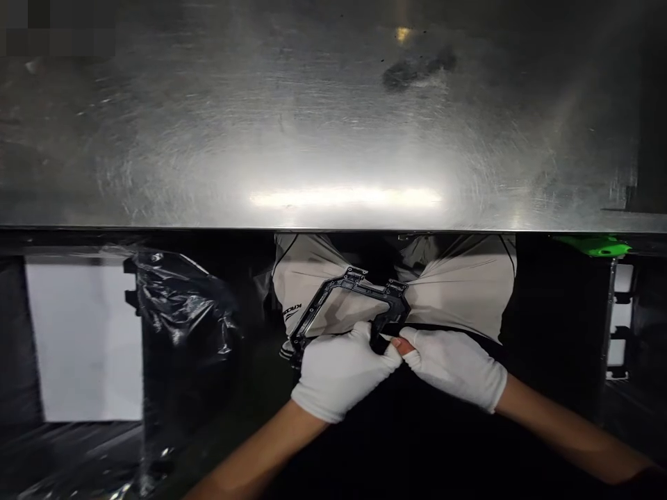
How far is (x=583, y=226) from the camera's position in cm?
20.2

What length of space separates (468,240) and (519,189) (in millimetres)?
163

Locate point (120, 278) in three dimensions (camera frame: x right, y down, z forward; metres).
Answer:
(-0.412, 0.075, 0.569)

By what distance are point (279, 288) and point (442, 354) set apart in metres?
0.346

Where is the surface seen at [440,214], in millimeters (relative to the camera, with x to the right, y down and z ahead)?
(117, -52, 230)

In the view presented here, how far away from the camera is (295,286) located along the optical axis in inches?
18.32

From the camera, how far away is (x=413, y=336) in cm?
28.4

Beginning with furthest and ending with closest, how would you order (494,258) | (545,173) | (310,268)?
(310,268)
(494,258)
(545,173)

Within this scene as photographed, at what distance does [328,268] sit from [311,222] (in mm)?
238

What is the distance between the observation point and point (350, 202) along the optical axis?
0.247 meters

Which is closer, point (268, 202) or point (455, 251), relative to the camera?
point (268, 202)

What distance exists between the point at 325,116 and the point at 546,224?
0.953ft

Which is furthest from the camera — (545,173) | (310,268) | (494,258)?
(310,268)

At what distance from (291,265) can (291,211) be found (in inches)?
9.92

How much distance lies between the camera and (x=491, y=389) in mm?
211

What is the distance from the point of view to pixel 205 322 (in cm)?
41.7

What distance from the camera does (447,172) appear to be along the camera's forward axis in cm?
22.7

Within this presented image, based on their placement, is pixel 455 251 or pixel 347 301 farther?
pixel 347 301

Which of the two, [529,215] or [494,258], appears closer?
[529,215]

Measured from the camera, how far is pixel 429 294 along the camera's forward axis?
37.9cm

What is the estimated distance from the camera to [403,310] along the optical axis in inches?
12.64

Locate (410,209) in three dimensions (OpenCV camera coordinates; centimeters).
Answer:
(8.4, -6.0, 23.6)

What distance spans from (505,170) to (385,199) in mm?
143
